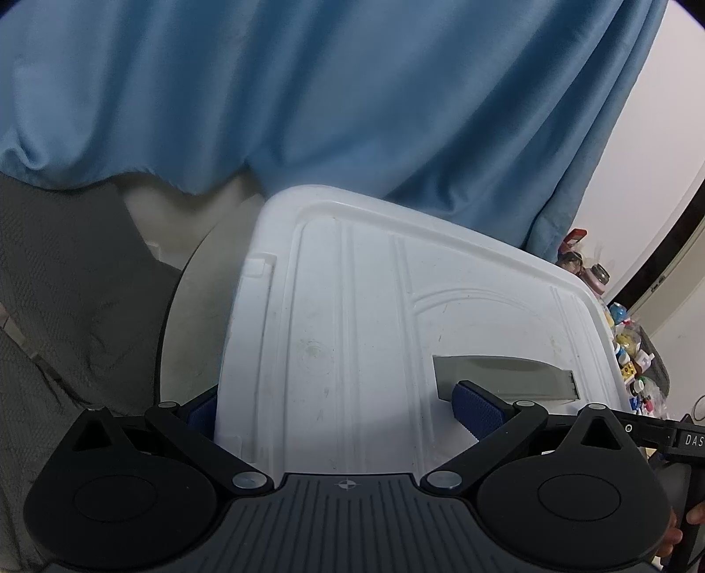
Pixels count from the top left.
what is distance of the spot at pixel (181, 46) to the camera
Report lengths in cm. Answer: Depth: 40.1 cm.
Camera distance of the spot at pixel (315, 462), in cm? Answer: Around 10.8 cm.
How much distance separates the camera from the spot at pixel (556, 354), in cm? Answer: Maybe 19.7 cm.
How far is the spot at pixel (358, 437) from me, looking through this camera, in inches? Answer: About 4.8 in from the camera.
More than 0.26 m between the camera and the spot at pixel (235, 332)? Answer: No
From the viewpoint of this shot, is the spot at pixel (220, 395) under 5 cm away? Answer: No
